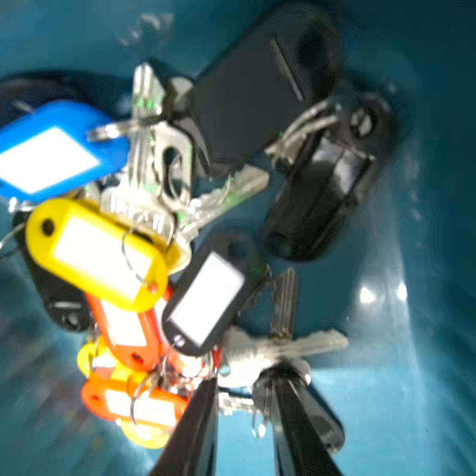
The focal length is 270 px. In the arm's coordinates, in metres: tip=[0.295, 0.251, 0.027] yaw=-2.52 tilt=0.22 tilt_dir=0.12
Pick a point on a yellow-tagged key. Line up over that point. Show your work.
Yellow-tagged key: pixel (74, 240)
Going straight down, the gripper lands at: (258, 377)
Offset right in the picture ≈ -0.056 m
Offset up in the picture ≈ 0.051 m
Picture right, in the arm's axes = (cos(yaw), sin(yaw)) = (cos(-2.52), sin(-2.52)) = (-0.813, -0.582)
Picture up, in the arm's axes = (-sin(yaw), cos(yaw)) = (0.582, -0.813)
Move = offset right × picture right + offset up × picture up = -0.056 × (-0.813, -0.582) + 0.051 × (0.582, -0.813) = (0.075, -0.009) m
Target = tip + move = (0.295, 0.251) + (0.075, -0.009) = (0.370, 0.242) m
Distance to move = √(0.075² + (-0.009)²) = 0.076 m
Lined up to begin with (within 0.02 m)? 0.076 ≥ 0.02, so no
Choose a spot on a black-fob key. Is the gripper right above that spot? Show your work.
Black-fob key: pixel (222, 276)
Going straight down, the gripper lands at: (258, 377)
Offset right in the picture ≈ -0.012 m
Offset up in the picture ≈ 0.040 m
Picture right, in the arm's axes = (cos(yaw), sin(yaw)) = (cos(-2.52), sin(-2.52)) = (-0.813, -0.582)
Picture up, in the arm's axes = (-sin(yaw), cos(yaw)) = (0.582, -0.813)
Move = offset right × picture right + offset up × picture up = -0.012 × (-0.813, -0.582) + 0.040 × (0.582, -0.813) = (0.033, -0.026) m
Target = tip + move = (0.295, 0.251) + (0.033, -0.026) = (0.328, 0.225) m
Distance to move = √(0.033² + (-0.026)²) = 0.042 m
Lined up (within 0.02 m)? 0.042 ≥ 0.02, so no
